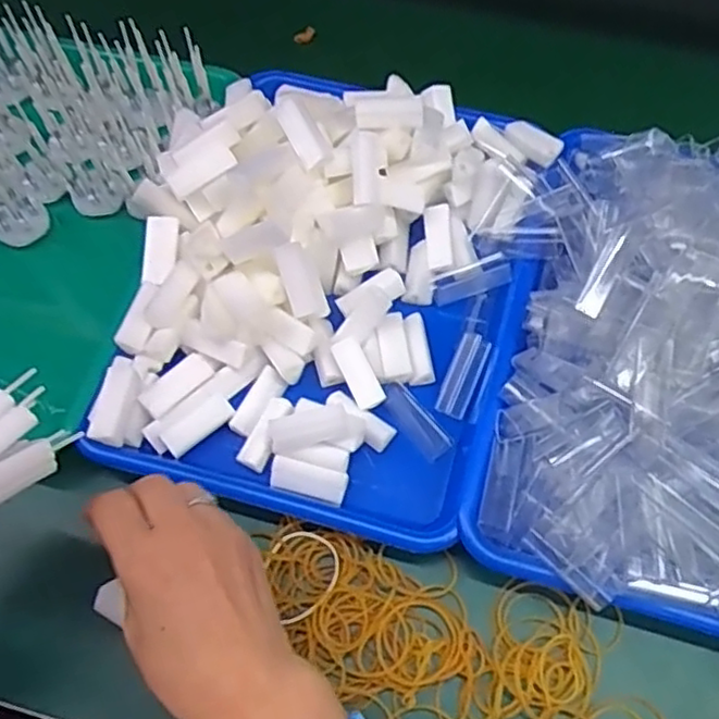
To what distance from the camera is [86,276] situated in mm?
545

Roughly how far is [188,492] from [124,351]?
0.418 ft

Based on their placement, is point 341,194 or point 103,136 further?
point 103,136

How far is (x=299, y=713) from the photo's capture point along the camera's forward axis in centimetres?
30.4

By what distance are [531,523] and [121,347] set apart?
0.268 m

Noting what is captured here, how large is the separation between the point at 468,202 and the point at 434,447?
18.1 cm

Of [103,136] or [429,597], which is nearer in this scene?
[429,597]

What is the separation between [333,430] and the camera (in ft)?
1.399

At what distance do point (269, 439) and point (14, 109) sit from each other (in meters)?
0.351

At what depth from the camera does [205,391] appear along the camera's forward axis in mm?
451

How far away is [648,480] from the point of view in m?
0.377

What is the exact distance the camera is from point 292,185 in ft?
1.523

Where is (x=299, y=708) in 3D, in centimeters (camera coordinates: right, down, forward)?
(-2.6, 14.9, 30.5)

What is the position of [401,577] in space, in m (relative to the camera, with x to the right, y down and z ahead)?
(0.025, 0.127, 0.414)

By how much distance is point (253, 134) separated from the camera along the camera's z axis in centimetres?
48.7

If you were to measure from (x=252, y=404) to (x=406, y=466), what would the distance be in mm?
103

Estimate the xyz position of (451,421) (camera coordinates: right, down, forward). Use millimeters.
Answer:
(58, 39, 449)

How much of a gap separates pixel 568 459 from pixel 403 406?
112 mm

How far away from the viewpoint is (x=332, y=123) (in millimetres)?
499

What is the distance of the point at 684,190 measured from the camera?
0.428m

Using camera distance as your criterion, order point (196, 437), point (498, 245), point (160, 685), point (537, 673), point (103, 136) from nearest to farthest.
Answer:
point (160, 685) → point (537, 673) → point (196, 437) → point (498, 245) → point (103, 136)

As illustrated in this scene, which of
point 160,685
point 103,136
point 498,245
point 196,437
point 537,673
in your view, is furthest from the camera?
point 103,136
